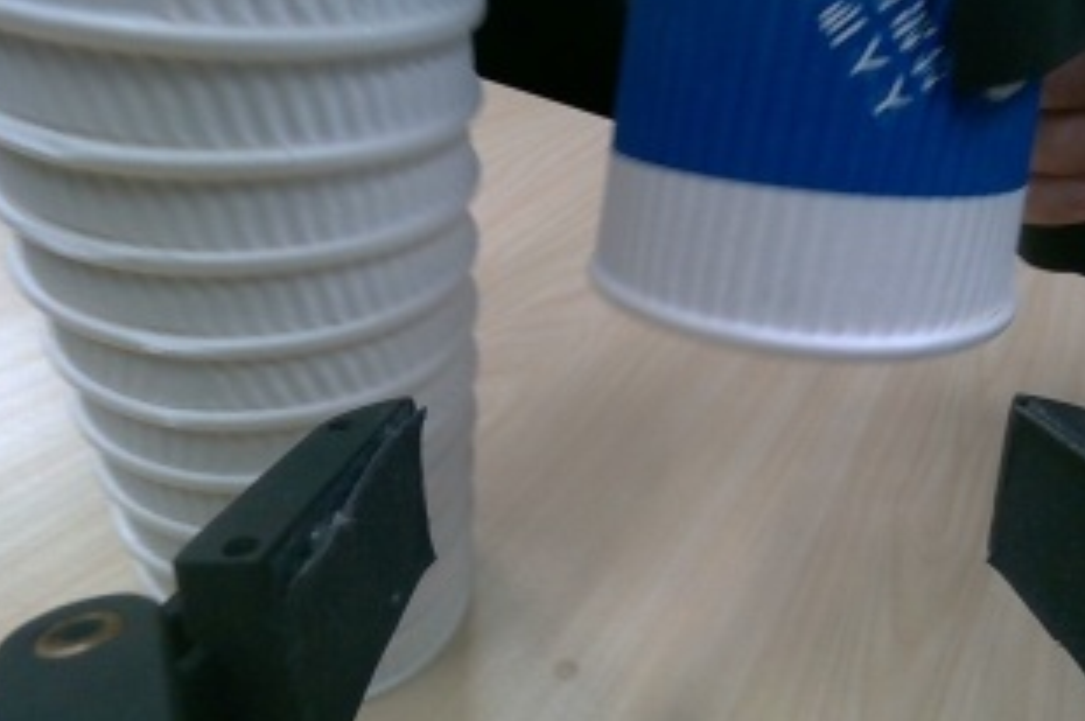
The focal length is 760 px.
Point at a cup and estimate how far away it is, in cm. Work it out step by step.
Location: (813, 208)
Endpoints: (618, 135), (1025, 181)
Size in the image = sqrt((1025 - 618)**2 + (181 - 135)**2) = 410 px
Actual size ~ 6.2 cm
Depth = focal length * actual size / size in the image = 760 * 6.2 / 410 = 11.5 cm
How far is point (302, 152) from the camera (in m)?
0.102
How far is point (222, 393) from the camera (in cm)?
12.1
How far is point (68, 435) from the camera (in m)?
0.237
